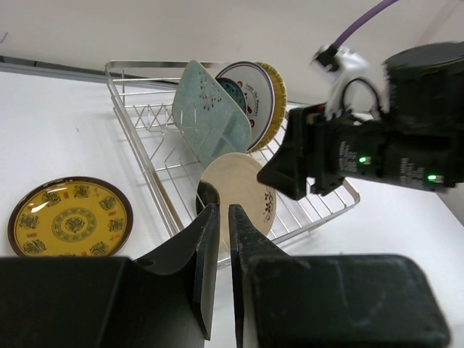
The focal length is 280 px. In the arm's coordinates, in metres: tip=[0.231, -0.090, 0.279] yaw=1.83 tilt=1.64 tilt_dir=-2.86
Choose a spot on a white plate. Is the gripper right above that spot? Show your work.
White plate: pixel (249, 75)
Where the gripper would land: (160, 338)
Offset right in the image ~ 0.072 m
Offset up in the image ~ 0.402 m
Image right, in the arm's axes = (cos(yaw), sin(yaw)) = (cos(1.83), sin(1.83)) = (-0.256, 0.967)
Image up, in the arm's axes = (-sin(yaw), cos(yaw)) = (-0.967, -0.256)
Move = offset right * image right + offset up * image up = 0.072 * (-0.256, 0.967) + 0.402 * (-0.967, -0.256) = (-0.407, -0.033) m
Goal = tip + move = (0.231, -0.090) + (-0.407, -0.033) = (-0.176, -0.123) m
Distance to move = sqrt((-0.407)**2 + (-0.033)**2) = 0.408 m
Lined up (within 0.02 m)? 0.408 >= 0.02, so no
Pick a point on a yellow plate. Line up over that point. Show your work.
Yellow plate: pixel (77, 215)
Where the gripper would land: (160, 338)
Offset right in the image ~ -0.142 m
Offset up in the image ~ 0.145 m
Image right, in the arm's axes = (cos(yaw), sin(yaw)) = (cos(1.83), sin(1.83)) = (-0.256, 0.967)
Image up, in the arm's axes = (-sin(yaw), cos(yaw)) = (-0.967, -0.256)
Move = offset right * image right + offset up * image up = -0.142 * (-0.256, 0.967) + 0.145 * (-0.967, -0.256) = (-0.104, -0.174) m
Goal = tip + move = (0.231, -0.090) + (-0.104, -0.174) = (0.127, -0.264) m
Distance to move = sqrt((-0.104)**2 + (-0.174)**2) = 0.203 m
Lined up before moving (within 0.02 m)? 0.203 >= 0.02, so no
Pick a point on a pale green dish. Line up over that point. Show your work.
Pale green dish: pixel (213, 123)
Where the gripper would land: (160, 338)
Offset right in the image ~ 0.023 m
Offset up in the image ~ 0.302 m
Image right, in the arm's axes = (cos(yaw), sin(yaw)) = (cos(1.83), sin(1.83)) = (-0.256, 0.967)
Image up, in the arm's axes = (-sin(yaw), cos(yaw)) = (-0.967, -0.256)
Move = offset right * image right + offset up * image up = 0.023 * (-0.256, 0.967) + 0.302 * (-0.967, -0.256) = (-0.298, -0.055) m
Goal = tip + move = (0.231, -0.090) + (-0.298, -0.055) = (-0.067, -0.145) m
Distance to move = sqrt((-0.298)**2 + (-0.055)**2) = 0.303 m
Lined up before moving (within 0.02 m)? 0.303 >= 0.02, so no
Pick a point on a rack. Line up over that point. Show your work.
Rack: pixel (171, 168)
Where the gripper would land: (160, 338)
Offset right in the image ~ -0.028 m (measured in the arm's xy plane; from this camera angle, the point appears right of the landing spot)
Offset up in the image ~ 0.278 m
Image right, in the arm's axes = (cos(yaw), sin(yaw)) = (cos(1.83), sin(1.83)) = (-0.256, 0.967)
Image up, in the arm's axes = (-sin(yaw), cos(yaw)) = (-0.967, -0.256)
Move = offset right * image right + offset up * image up = -0.028 * (-0.256, 0.967) + 0.278 * (-0.967, -0.256) = (-0.262, -0.098) m
Goal = tip + move = (0.231, -0.090) + (-0.262, -0.098) = (-0.031, -0.188) m
Distance to move = sqrt((-0.262)**2 + (-0.098)**2) = 0.280 m
Lined up before moving (within 0.02 m)? 0.280 >= 0.02, so no
